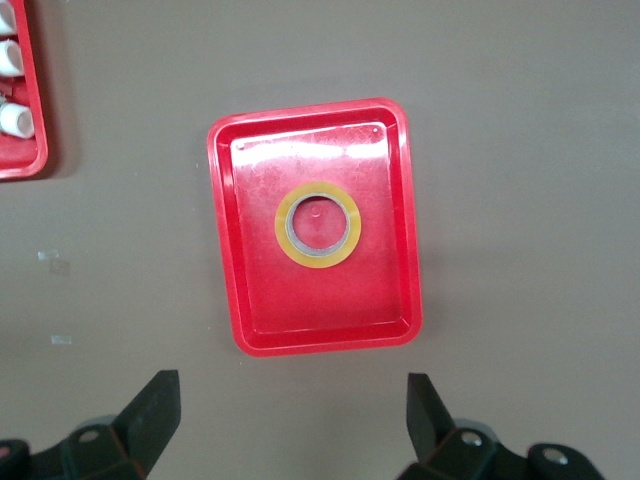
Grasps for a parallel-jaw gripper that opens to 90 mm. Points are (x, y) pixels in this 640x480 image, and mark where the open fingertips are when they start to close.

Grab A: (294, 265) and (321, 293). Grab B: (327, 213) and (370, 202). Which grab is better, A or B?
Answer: B

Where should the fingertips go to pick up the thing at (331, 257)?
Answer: [[278, 196], [304, 213]]

